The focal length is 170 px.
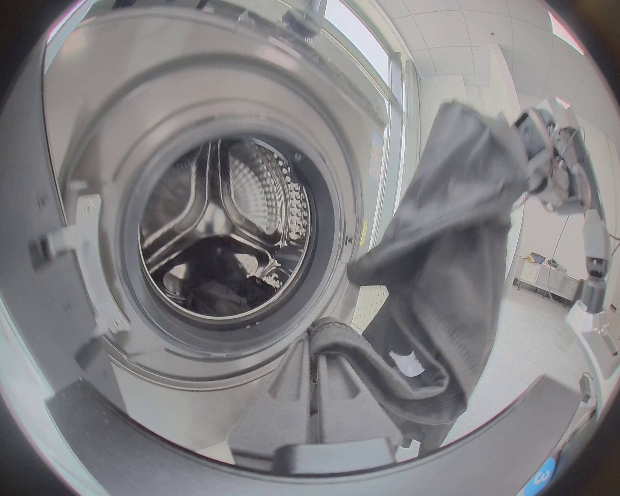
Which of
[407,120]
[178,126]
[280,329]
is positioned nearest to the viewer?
[178,126]

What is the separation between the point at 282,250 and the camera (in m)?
0.56

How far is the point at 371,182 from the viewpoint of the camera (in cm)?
34.1

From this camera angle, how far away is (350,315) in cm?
43.5

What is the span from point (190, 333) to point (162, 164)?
0.613ft

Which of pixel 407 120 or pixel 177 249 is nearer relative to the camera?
pixel 177 249

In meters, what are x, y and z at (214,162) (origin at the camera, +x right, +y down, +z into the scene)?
(-0.236, -0.215, 0.361)

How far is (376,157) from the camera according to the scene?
1.084 feet

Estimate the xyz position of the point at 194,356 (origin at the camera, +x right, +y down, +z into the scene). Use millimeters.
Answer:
(-144, 136, 164)

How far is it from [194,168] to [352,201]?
373 mm

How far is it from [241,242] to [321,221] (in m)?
0.28

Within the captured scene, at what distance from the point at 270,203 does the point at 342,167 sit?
0.32m

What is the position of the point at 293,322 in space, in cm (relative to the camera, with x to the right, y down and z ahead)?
(-2.7, 13.3, 28.4)

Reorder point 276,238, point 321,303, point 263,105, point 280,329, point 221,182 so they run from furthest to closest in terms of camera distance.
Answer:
point 276,238 > point 221,182 > point 321,303 > point 280,329 > point 263,105

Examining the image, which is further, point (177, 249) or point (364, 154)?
point (177, 249)

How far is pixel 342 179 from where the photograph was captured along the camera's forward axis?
0.28 metres

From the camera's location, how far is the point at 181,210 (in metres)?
0.34

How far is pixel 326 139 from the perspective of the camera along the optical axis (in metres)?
0.23

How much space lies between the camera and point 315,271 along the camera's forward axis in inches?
13.20

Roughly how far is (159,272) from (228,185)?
0.932ft

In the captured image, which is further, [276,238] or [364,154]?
[276,238]

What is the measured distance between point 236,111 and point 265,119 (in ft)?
0.12

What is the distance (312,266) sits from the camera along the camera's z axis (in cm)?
34.4
